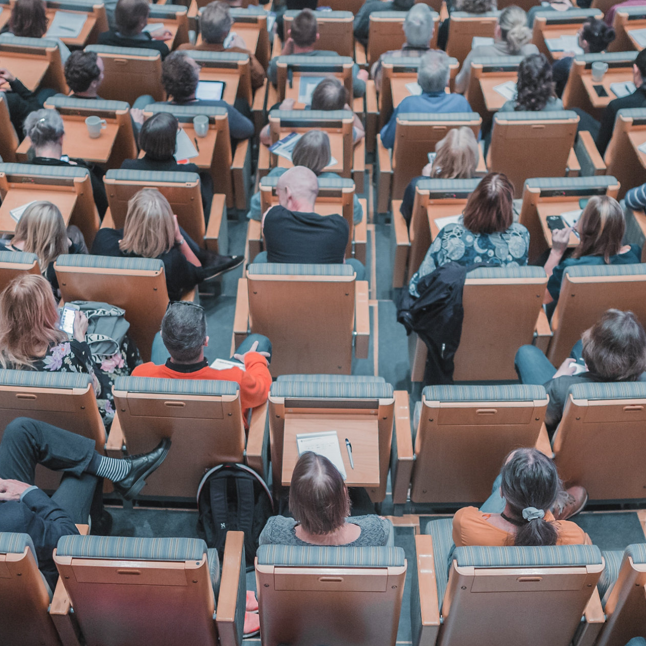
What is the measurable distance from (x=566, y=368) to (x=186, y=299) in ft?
6.19

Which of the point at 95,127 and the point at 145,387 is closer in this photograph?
the point at 145,387

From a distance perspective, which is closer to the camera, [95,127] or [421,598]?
[421,598]

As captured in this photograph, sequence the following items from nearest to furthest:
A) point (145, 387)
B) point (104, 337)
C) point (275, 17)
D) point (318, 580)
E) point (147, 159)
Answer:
point (318, 580) → point (145, 387) → point (104, 337) → point (147, 159) → point (275, 17)

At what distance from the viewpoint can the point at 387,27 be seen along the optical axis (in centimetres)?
574

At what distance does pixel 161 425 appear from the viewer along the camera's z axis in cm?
286

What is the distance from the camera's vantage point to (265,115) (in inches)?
225

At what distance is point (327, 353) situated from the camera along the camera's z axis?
3590 millimetres

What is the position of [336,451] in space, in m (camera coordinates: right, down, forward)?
(0.05, 0.46, 2.76)

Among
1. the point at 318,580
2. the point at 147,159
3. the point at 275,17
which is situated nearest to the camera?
the point at 318,580

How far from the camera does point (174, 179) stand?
12.6ft

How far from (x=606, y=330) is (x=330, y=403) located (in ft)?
3.54

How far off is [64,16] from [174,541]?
4926 millimetres

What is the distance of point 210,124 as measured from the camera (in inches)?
180

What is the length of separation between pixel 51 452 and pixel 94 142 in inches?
86.4

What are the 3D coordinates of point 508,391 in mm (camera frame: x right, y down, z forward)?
(659, 243, 2720)

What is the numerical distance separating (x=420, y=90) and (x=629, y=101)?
130 cm

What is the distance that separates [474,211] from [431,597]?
1.77 metres

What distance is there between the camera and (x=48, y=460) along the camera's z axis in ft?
9.37

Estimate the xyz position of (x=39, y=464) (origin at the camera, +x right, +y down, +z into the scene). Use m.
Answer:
(-1.14, 0.57, 3.08)

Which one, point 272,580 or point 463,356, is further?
point 463,356

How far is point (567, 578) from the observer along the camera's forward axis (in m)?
2.21

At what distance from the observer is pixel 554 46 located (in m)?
5.72
